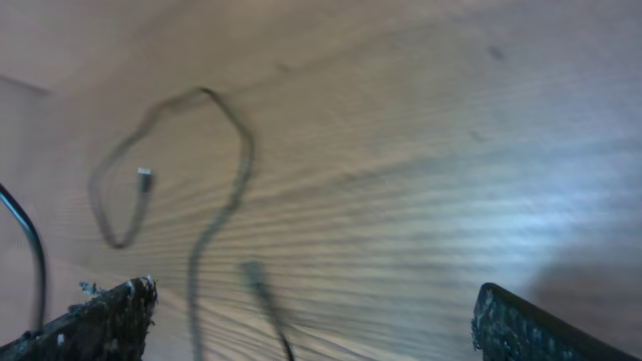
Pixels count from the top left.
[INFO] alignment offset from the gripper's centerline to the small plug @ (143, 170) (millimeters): 232 to the left, 97 down
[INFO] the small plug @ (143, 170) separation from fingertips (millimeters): 406
